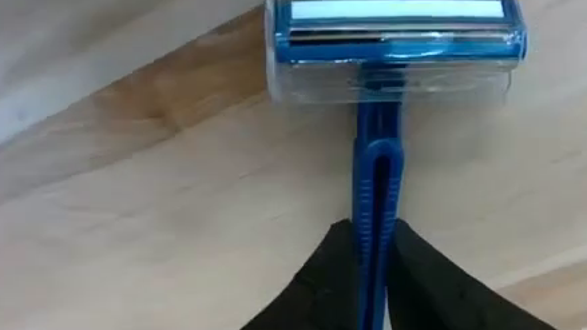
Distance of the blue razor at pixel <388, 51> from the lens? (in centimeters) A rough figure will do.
The blue razor at pixel <388, 51> has a depth from the camera of 7 centimeters.
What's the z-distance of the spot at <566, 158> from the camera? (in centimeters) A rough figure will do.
Measured from the camera, the spot at <566, 158> is 9 centimeters away.
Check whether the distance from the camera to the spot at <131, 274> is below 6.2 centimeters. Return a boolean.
false
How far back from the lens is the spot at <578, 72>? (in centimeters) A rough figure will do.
In camera coordinates, the spot at <578, 72> has a depth of 8 centimeters.
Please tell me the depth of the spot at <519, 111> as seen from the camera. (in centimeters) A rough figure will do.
The distance from the camera to the spot at <519, 111> is 9 centimeters.
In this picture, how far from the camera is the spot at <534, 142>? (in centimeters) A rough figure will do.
The distance from the camera to the spot at <534, 142> is 9 centimeters.
